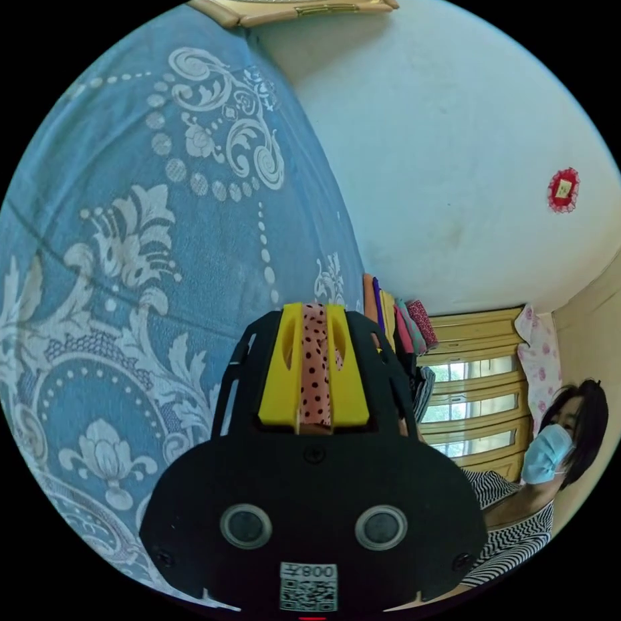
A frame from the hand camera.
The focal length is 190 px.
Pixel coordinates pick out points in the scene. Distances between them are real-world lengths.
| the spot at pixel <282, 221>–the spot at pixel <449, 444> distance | 244.7 cm |
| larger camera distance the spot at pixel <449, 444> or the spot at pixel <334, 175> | The spot at pixel <449, 444> |
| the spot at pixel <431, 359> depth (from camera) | 176.1 cm |
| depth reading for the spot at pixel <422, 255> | 101.9 cm |
